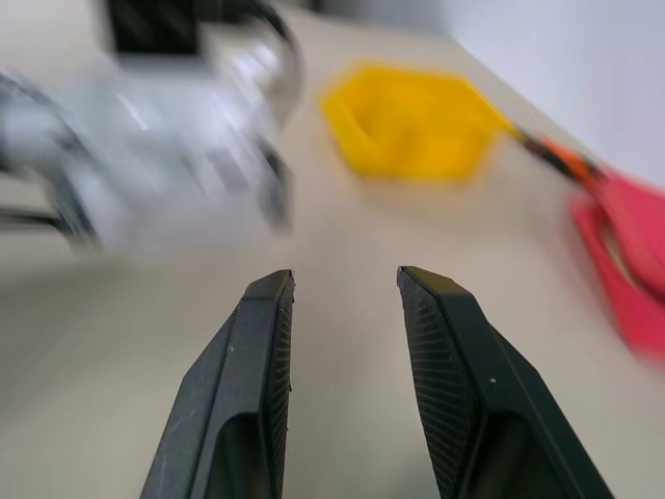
dist the surface at column 349, row 103 to the surface at column 644, row 337 = 33.9 cm
dist the surface at column 475, row 327 to the surface at column 362, row 160 = 32.2 cm
dist the surface at column 240, row 362 to the surface at column 567, row 156 = 56.5 cm
depth reading for the surface at column 240, row 362 = 6.4 cm
measured depth of the surface at column 349, row 103 = 44.0 cm
